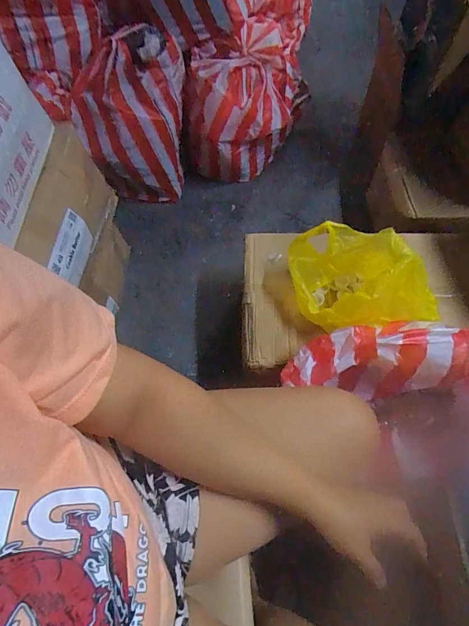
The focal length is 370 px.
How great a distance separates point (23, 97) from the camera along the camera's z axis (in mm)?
723

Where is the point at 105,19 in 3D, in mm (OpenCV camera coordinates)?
(-445, -1008, 1269)

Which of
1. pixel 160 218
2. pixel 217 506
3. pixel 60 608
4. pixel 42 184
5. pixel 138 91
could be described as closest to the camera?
pixel 60 608

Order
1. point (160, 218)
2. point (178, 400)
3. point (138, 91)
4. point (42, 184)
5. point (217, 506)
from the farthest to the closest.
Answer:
point (160, 218) → point (138, 91) → point (42, 184) → point (217, 506) → point (178, 400)

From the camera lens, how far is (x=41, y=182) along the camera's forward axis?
73.2cm

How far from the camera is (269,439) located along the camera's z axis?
1.302 feet

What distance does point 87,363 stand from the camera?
0.906 ft

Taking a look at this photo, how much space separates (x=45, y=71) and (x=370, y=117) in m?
1.031

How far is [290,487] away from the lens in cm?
37.2

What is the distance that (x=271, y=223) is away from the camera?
1.303 m

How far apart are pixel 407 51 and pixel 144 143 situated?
0.795 m

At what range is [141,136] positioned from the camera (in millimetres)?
1134

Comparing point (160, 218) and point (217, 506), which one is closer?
point (217, 506)

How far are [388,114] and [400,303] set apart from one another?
83.2 centimetres

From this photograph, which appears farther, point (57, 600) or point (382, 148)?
point (382, 148)

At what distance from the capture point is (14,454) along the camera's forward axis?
213 mm

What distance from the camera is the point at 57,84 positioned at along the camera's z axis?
1.079 m

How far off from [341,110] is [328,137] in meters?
0.095

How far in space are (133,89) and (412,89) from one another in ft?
2.660

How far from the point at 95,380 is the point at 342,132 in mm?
1355

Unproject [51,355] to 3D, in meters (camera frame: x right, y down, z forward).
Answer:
(-0.124, 0.029, 0.249)

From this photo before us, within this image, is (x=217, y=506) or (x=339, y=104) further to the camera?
(x=339, y=104)

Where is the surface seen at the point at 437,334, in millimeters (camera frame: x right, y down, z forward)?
(361, 37, 656)
